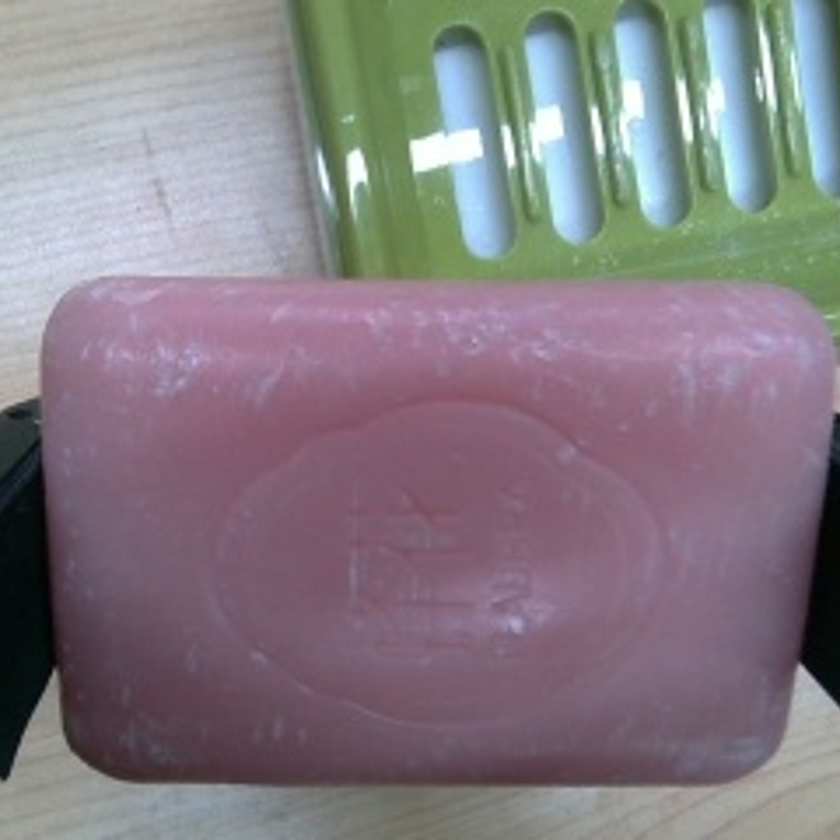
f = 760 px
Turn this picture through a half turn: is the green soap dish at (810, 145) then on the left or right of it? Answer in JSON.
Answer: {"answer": "left"}
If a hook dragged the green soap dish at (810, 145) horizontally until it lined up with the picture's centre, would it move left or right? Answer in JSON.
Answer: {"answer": "left"}
